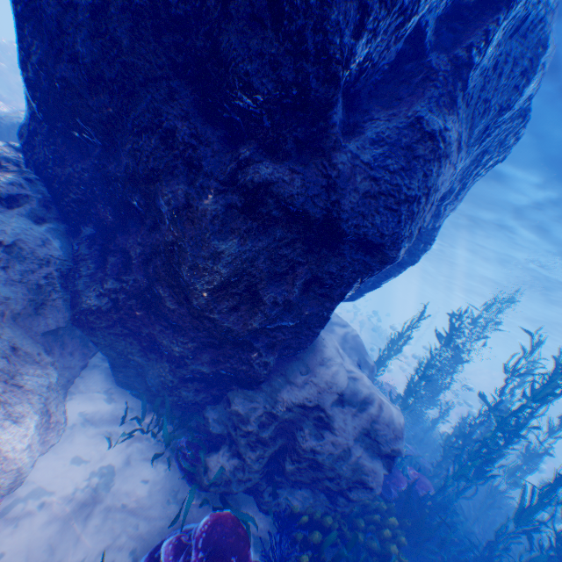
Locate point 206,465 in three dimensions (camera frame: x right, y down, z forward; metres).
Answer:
(-1.24, 3.09, 4.70)

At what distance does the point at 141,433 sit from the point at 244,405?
6.33 ft

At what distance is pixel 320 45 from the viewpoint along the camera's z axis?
9.23 ft

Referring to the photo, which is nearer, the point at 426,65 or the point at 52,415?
the point at 52,415

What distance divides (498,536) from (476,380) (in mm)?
30189

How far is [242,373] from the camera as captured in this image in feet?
16.0

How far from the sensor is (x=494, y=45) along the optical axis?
3834 mm

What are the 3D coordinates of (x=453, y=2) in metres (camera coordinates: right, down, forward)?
(2.16, -3.49, 3.51)

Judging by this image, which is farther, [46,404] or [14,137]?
[14,137]

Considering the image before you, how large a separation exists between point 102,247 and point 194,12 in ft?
11.8

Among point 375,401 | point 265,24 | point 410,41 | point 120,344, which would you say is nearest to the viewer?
point 265,24

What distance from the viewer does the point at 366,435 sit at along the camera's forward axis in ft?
17.6

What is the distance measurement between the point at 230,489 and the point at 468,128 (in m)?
7.20

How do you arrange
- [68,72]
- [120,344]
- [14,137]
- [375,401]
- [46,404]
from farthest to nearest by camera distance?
[14,137], [375,401], [120,344], [68,72], [46,404]

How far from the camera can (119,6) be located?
2951 millimetres

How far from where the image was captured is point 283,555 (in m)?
4.69

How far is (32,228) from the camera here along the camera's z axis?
4.22m

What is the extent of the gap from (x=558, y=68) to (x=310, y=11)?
9752mm

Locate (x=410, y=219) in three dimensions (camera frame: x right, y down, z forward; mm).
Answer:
(1774, -848, 3848)

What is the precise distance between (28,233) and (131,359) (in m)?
2.58

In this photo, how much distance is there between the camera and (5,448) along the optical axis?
105 inches

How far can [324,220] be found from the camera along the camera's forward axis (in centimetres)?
357

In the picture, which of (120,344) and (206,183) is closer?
(206,183)
